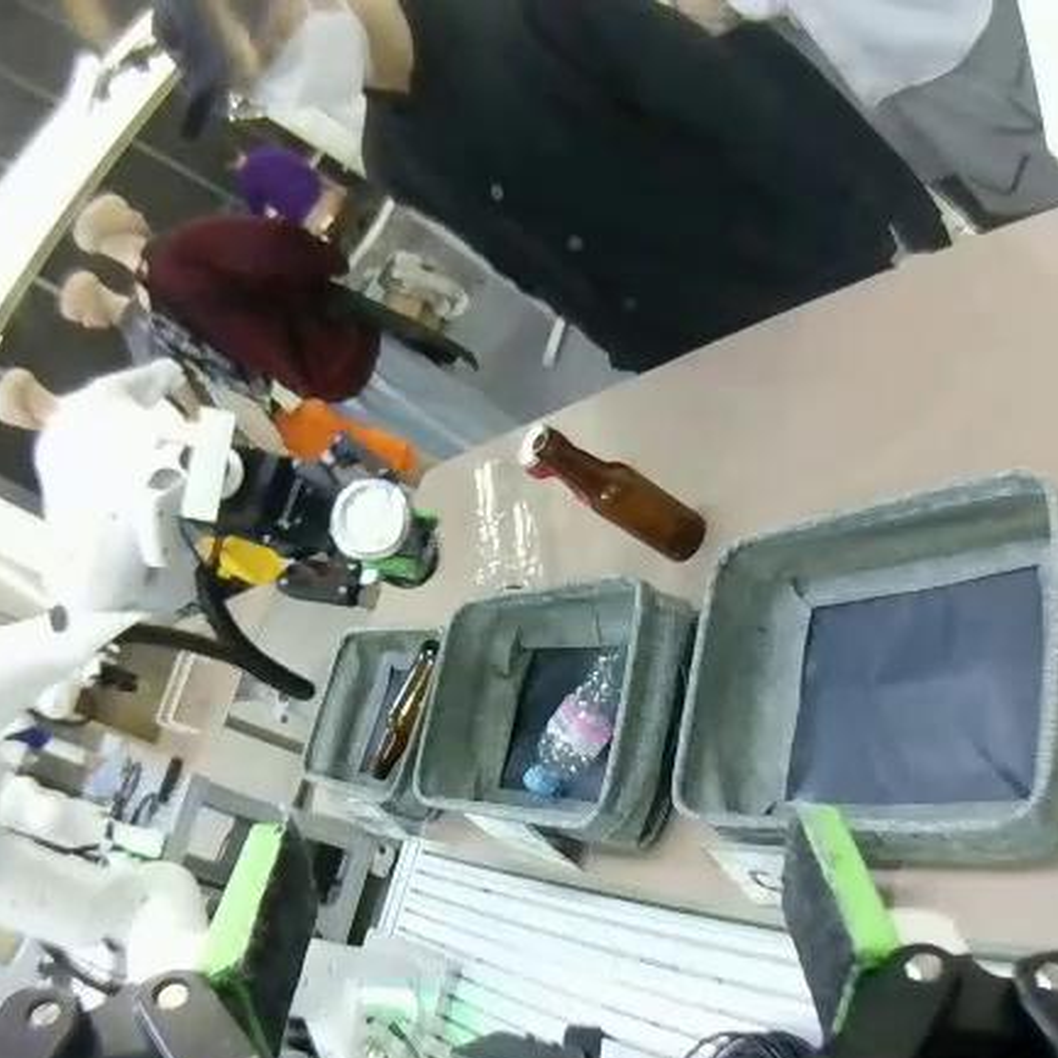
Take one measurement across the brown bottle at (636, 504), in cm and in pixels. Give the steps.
Physical span ≈ 19.5 cm
Edges: (527, 437), (700, 543)
Span in pixels = √((700 - 527)² + (543 - 437)²) = 203 px
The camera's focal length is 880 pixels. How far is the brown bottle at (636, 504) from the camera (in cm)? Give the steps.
Distance = focal length × physical span / span in pixels = 880 × 19.5 / 203 = 84.5 cm
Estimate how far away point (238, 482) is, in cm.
63.7
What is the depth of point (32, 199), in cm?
519.7
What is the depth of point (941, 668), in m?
0.567
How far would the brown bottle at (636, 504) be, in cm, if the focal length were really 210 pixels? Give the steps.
Distance = focal length × physical span / span in pixels = 210 × 19.5 / 203 = 20.2 cm
